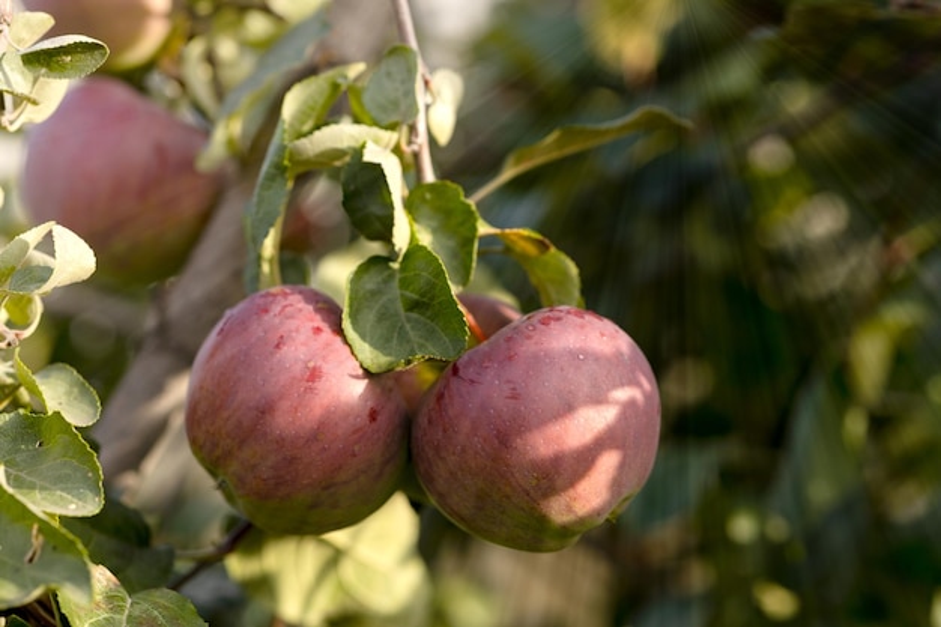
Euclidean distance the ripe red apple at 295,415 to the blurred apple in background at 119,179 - 223 mm
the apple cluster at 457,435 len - 134 mm
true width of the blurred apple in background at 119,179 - 78 mm
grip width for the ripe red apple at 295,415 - 70 mm
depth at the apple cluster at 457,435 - 479 mm
